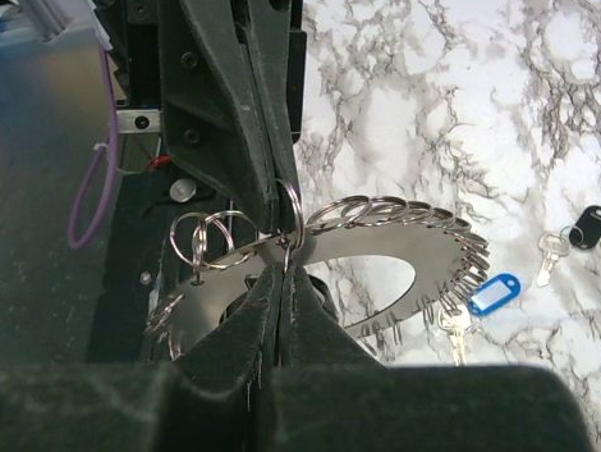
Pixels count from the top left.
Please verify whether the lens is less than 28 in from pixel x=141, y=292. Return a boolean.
true

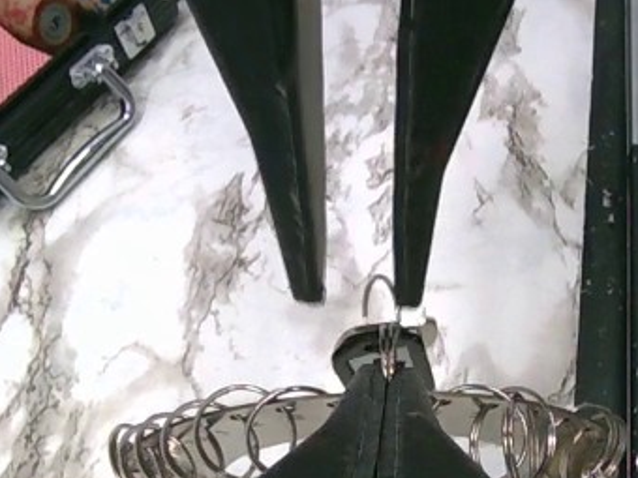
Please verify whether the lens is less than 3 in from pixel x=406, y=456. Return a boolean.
false

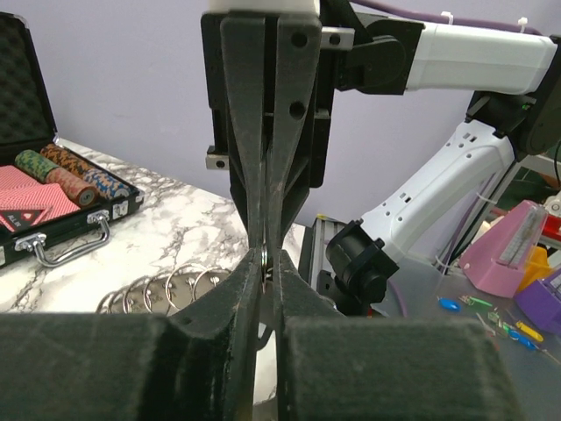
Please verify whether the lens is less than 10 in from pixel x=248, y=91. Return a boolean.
true

